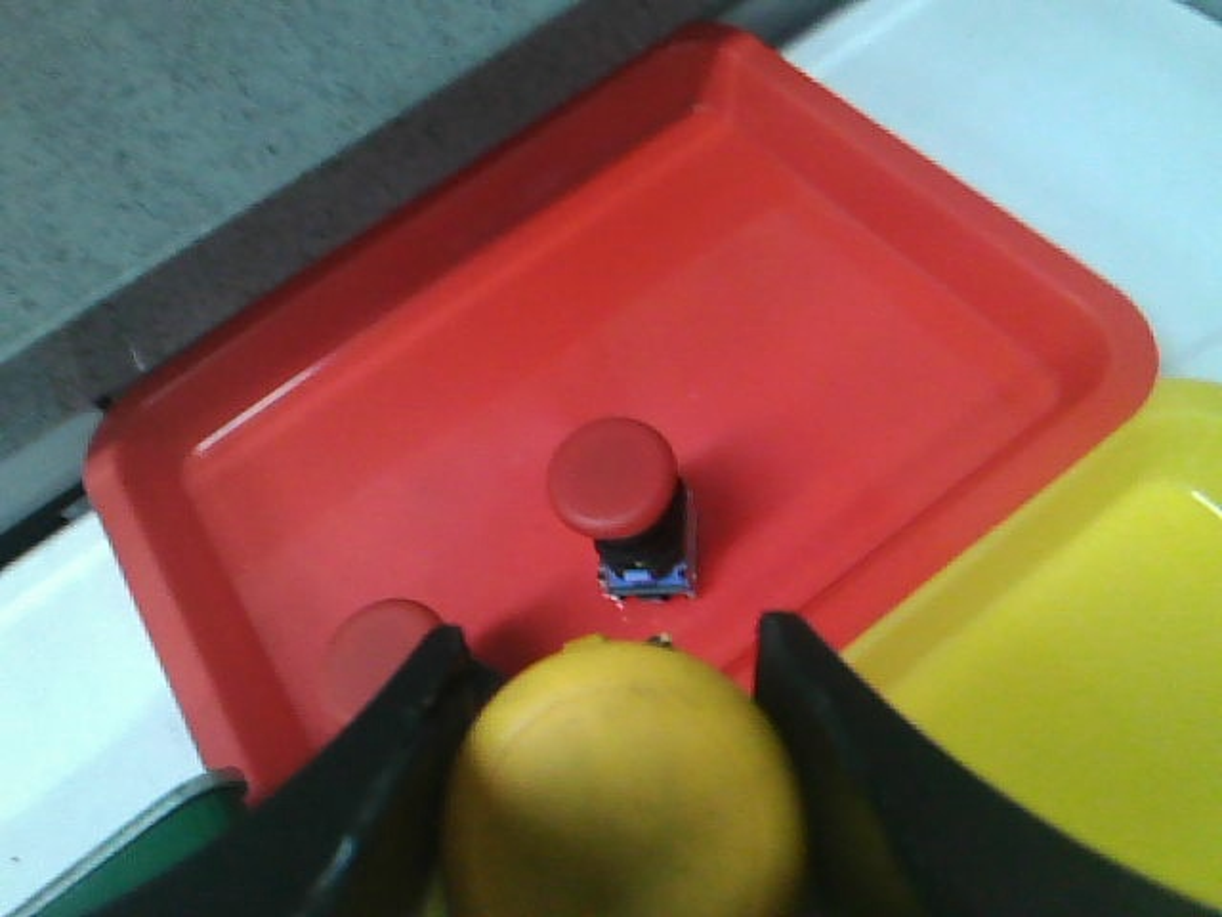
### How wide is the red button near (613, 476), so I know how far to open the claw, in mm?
That'd be about 37 mm.

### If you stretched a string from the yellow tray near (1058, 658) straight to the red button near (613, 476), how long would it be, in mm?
151 mm

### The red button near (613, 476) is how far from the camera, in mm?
270 mm or so.

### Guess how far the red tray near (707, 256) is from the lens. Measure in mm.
It's roughly 391 mm from the lens.

